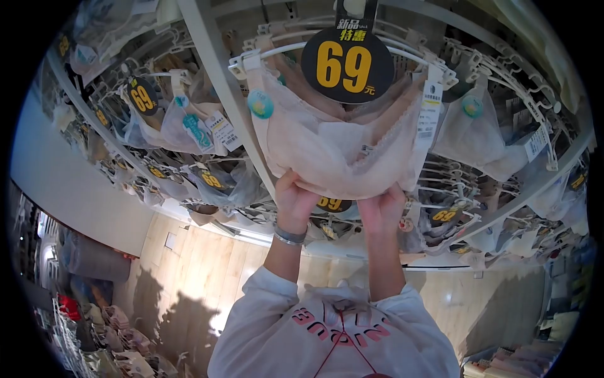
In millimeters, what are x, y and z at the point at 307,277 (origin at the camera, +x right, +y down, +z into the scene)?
(9, 681, 1526)

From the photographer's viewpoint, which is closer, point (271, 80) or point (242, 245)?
point (271, 80)

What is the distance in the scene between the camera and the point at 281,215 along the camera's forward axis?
32.8 cm

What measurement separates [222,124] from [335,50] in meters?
0.268

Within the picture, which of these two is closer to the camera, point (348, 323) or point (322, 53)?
point (322, 53)

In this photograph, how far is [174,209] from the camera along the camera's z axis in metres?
1.652

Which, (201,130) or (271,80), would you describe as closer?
(271,80)

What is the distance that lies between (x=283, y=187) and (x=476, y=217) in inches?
20.60

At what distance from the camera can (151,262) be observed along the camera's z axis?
5.084 feet

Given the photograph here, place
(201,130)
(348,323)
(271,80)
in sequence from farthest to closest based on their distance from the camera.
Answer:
(201,130), (348,323), (271,80)

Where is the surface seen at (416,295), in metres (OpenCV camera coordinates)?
(0.241, 0.219, 0.333)

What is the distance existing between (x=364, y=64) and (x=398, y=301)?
415mm

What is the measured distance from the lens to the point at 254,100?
0.688ft

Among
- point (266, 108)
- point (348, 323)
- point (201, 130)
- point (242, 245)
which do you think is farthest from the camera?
point (242, 245)

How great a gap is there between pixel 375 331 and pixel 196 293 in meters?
1.754

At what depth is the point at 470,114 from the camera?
0.209 meters

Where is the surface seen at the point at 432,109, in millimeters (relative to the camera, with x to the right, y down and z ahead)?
(152, -103, 179)

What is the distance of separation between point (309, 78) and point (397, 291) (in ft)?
1.361

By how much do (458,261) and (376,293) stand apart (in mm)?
886

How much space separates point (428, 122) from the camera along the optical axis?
189 millimetres

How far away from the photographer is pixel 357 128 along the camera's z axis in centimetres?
25.9

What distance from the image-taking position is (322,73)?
185 millimetres

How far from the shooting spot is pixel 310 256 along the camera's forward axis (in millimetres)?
1468
